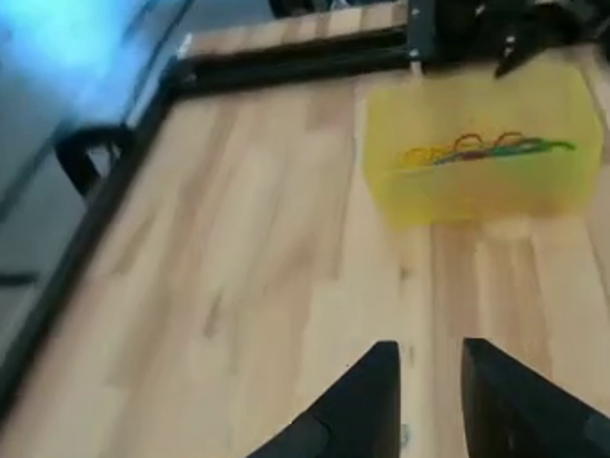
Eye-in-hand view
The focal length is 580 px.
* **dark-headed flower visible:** N
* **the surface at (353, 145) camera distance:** 60 cm
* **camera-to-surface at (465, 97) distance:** 52 cm
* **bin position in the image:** (485, 163)
